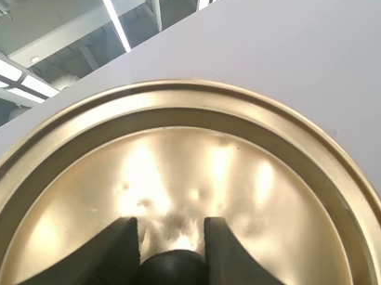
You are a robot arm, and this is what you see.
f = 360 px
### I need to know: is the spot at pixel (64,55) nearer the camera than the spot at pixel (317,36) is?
no

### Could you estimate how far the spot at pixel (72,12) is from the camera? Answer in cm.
186.5 centimetres

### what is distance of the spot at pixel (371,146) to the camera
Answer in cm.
25.4 centimetres

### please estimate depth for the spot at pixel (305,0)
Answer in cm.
31.2 centimetres

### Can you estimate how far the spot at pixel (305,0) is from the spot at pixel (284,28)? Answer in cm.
3.7 centimetres

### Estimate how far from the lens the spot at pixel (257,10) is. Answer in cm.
31.1 centimetres

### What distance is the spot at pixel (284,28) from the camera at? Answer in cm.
30.2 centimetres

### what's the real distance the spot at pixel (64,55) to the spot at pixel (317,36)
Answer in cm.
211.5 centimetres

